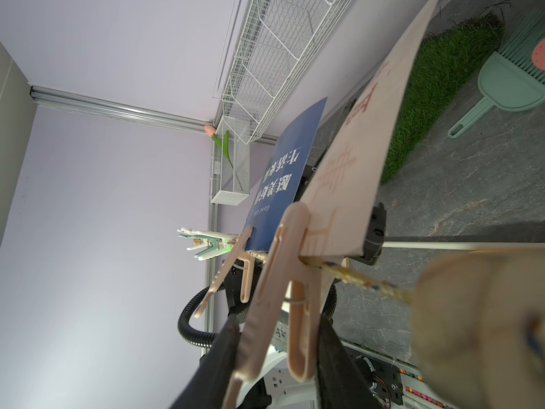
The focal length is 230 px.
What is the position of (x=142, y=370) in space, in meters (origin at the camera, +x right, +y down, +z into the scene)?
(-0.379, 0.452, 0.685)

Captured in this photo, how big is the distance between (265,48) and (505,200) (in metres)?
0.59

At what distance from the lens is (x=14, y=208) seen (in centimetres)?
67.5

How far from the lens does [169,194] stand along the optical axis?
829 millimetres

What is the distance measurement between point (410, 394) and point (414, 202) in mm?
396

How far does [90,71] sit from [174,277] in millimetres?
648

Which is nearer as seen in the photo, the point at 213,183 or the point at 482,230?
the point at 482,230

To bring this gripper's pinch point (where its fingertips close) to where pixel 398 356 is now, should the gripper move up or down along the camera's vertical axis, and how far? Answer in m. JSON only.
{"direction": "down", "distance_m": 0.281}

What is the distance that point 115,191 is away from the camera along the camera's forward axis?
77.3 cm

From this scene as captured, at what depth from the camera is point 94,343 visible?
0.66 m

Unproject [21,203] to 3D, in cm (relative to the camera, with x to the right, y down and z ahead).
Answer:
(-73.9, -0.4, 68.3)

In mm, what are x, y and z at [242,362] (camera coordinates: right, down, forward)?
(-10, 49, 78)

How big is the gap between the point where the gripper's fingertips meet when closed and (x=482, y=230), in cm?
48.0

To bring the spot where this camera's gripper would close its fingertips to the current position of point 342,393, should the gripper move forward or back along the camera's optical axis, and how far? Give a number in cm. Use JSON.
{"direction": "back", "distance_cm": 3.6}

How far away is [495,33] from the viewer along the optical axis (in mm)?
380

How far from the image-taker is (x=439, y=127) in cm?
47.8

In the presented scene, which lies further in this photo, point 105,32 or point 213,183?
point 213,183

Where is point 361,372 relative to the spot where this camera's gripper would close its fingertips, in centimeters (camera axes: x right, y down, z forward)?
(23.0, 35.7, 50.7)

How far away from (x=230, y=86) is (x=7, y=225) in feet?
2.43

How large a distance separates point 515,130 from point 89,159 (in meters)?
1.09

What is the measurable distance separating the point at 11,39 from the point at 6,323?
695 mm

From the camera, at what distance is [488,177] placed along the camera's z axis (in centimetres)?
39.8

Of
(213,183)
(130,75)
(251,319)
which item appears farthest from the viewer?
(213,183)

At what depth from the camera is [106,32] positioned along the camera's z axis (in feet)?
1.86

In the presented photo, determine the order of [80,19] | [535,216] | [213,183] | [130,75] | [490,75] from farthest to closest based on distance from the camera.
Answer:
[213,183] > [130,75] > [80,19] > [490,75] > [535,216]

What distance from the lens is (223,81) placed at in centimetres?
70.7
